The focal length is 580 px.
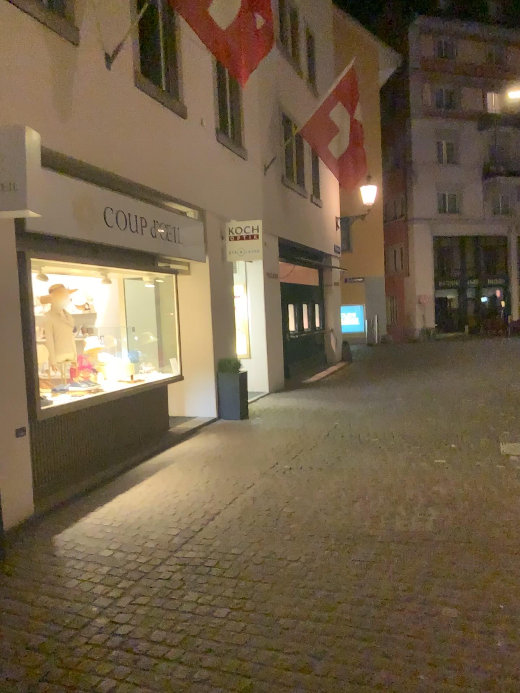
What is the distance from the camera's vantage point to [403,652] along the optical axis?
262 cm

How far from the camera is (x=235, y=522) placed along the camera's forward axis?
438cm

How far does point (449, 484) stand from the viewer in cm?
478

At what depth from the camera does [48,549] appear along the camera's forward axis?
4.04 metres

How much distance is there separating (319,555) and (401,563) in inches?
20.3

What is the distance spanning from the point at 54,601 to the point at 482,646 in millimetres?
2358

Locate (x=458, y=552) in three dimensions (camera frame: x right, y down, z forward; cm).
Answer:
(123, 132, 357)

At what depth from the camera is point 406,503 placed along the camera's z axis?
14.6ft

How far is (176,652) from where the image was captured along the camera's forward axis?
2.80 m

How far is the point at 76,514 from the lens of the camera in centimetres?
464

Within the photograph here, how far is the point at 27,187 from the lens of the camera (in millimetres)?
4004

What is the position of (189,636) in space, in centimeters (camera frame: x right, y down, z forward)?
(-35, 151, 293)

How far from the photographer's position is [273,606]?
10.2 feet

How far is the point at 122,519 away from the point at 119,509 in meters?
0.24

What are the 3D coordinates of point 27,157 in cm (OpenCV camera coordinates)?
(-161, -126, 399)
